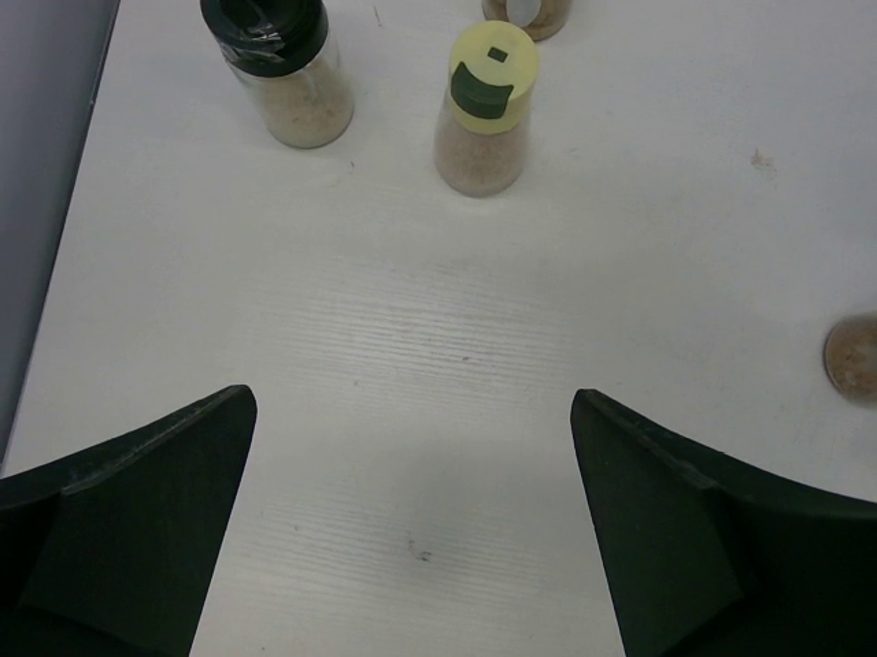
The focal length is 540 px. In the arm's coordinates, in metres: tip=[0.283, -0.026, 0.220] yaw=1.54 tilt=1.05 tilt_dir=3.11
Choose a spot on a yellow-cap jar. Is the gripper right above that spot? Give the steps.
Yellow-cap jar: pixel (485, 111)
Going straight down, the gripper lands at: (421, 413)
Gap right in the image: about 0.032 m
Gap up in the image: about 0.152 m
Image right, in the arm's axes = (cos(yaw), sin(yaw)) = (cos(1.54), sin(1.54)) = (0.031, 1.000)
Image up, in the arm's axes = (-sin(yaw), cos(yaw)) = (-1.000, 0.031)
Move = gap right * image right + gap up * image up = 0.032 * (0.031, 1.000) + 0.152 * (-1.000, 0.031) = (-0.151, 0.037) m
Target = tip + move = (0.283, -0.026) + (-0.151, 0.037) = (0.132, 0.011) m
Length of the move = sqrt((-0.151)^2 + 0.037^2) = 0.155 m
Lined up (within 0.02 m)? 0.155 >= 0.02, so no
